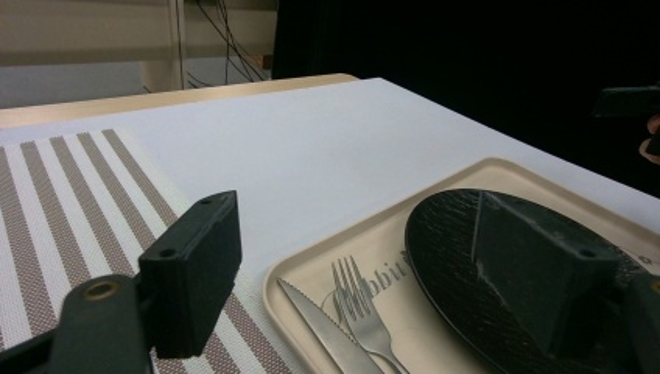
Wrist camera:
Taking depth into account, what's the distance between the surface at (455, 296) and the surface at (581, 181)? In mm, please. Around 356 millimetres.
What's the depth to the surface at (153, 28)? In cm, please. The depth is 106.1 centimetres.
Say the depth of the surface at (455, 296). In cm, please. 23.8 centimetres, roughly.
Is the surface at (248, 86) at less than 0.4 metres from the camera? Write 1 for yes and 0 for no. 0
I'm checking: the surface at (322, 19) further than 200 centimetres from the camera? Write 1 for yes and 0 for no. 0
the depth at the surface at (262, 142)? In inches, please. 16.0 inches or so.
